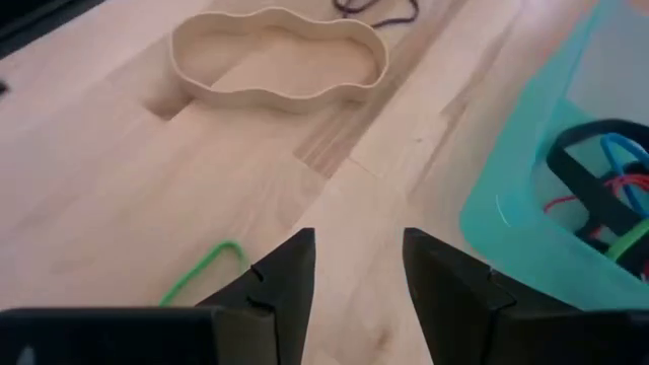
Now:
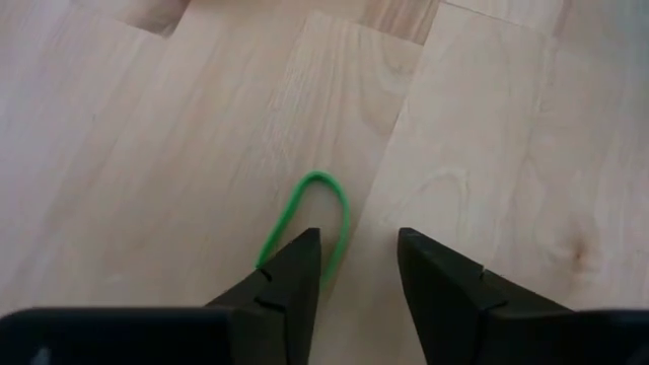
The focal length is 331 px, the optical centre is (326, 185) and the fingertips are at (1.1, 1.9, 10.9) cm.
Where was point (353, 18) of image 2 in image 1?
[289, 150]
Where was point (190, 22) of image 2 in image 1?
[183, 118]
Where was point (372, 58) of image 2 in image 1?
[294, 178]
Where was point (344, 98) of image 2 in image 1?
[267, 198]
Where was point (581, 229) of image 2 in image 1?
[390, 323]
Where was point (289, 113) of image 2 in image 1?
[228, 197]
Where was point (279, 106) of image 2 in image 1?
[223, 191]
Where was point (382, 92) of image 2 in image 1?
[293, 202]
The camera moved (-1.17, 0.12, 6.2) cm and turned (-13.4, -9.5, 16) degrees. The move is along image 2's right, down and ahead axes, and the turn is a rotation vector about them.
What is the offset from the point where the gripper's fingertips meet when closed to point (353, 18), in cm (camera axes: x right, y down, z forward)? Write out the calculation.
In image 1: (289, 150)
Lens distortion: small
Corrected for the turn = (289, 150) rotated by (13.4, 9.5, -16) degrees = (323, 74)
Parallax in y = 74 - 18 = 56 px
Pixels from centre = 74 - 185 = -111 px
Depth = (focal length × move down - pixels from centre × move ahead) / parallax = (331 × 0.12 - (-111) × 6.2) / 56 = (39.72 - (-688.2)) / 56 = 727.92 / 56 = 13.0 cm
Right of the camera = (x - centre x) × depth / focal length = (353 - 326) × 13.0 / 331 = 1.1 cm
Down from the camera = (y - centre y) × depth / focal length = (18 - 185) × 13.0 / 331 = -6.6 cm
From the fingertips = (right, down, depth) - fingertips = (1.1, -6.6, 13.0) - (1.1, 1.9, 10.9) = (0.0, -8.5, 2.1) cm
Between the fingers? no
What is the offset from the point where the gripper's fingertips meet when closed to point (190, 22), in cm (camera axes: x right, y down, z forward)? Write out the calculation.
In image 1: (183, 118)
Lens distortion: small
Corrected for the turn = (183, 118) rotated by (13.4, 9.5, -16) degrees = (214, 76)
Parallax in y = 76 - 22 = 54 px
Pixels from centre = 76 - 185 = -109 px
Depth = (focal length × move down - pixels from centre × move ahead) / parallax = (331 × 0.12 - (-109) × 6.2) / 54 = (39.72 - (-675.8)) / 54 = 715.52 / 54 = 13.3 cm
Right of the camera = (x - centre x) × depth / focal length = (190 - 326) × 13.3 / 331 = -5.5 cm
Down from the camera = (y - centre y) × depth / focal length = (22 - 185) × 13.3 / 331 = -6.5 cm
From the fingertips = (right, down, depth) - fingertips = (-5.5, -6.5, 13.3) - (1.1, 1.9, 10.9) = (-6.6, -8.4, 2.4) cm
Between the fingers? no
